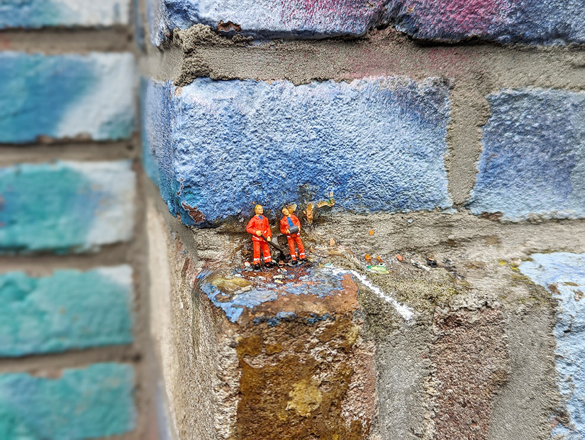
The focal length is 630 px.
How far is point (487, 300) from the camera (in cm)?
22.7
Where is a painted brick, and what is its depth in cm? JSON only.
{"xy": [298, 146], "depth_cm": 22.8}
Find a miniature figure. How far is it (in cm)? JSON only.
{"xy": [260, 238], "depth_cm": 22.6}
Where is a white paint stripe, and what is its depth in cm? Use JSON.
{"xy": [376, 290], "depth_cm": 22.3}
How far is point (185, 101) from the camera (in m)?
0.215
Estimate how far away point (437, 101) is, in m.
0.238
